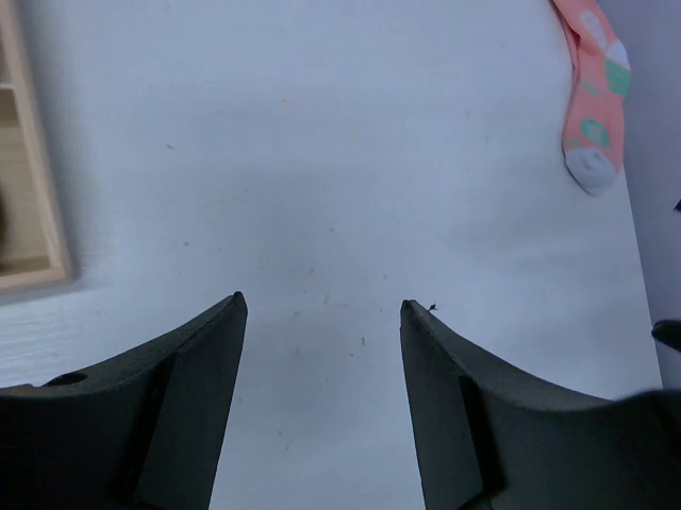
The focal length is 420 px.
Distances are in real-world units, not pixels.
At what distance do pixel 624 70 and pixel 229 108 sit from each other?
22.01 inches

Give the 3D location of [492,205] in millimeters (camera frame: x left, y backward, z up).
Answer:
(-170, -461, 58)

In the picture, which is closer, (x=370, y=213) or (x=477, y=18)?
(x=370, y=213)

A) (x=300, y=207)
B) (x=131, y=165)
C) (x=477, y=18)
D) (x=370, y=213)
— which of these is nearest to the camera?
(x=131, y=165)

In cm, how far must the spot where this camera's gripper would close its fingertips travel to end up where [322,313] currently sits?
21.1

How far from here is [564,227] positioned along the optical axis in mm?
513

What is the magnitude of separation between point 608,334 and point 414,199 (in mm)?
335

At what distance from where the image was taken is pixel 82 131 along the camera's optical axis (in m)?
0.290

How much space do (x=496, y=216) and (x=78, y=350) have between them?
1.346 feet

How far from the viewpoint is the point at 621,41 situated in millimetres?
612

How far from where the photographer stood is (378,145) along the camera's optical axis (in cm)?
40.1

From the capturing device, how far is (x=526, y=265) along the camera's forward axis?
475 millimetres

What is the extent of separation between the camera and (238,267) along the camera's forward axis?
33.0 cm

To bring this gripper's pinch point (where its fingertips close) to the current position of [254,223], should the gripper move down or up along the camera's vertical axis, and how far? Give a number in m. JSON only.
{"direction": "up", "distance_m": 0.045}

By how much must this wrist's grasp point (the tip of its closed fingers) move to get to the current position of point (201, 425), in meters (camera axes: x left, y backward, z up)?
(0.029, 0.044, -0.025)

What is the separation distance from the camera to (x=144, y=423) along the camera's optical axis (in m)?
0.074

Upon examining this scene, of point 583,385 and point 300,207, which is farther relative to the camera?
point 583,385

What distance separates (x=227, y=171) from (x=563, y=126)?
441 mm

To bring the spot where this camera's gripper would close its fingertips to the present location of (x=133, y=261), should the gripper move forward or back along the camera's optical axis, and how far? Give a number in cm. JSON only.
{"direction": "forward", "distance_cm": 14.7}

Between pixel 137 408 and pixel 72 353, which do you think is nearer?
pixel 137 408

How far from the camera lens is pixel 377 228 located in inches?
15.37

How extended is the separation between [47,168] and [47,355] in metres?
0.124

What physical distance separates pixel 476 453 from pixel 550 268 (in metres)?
0.486

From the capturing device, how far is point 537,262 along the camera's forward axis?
485 mm

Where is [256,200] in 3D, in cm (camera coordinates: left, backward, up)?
(6.7, -34.2, 4.7)

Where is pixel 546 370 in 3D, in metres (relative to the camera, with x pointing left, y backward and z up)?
(-0.237, -0.473, -0.129)

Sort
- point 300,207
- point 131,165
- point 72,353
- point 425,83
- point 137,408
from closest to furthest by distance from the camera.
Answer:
point 137,408
point 72,353
point 131,165
point 300,207
point 425,83
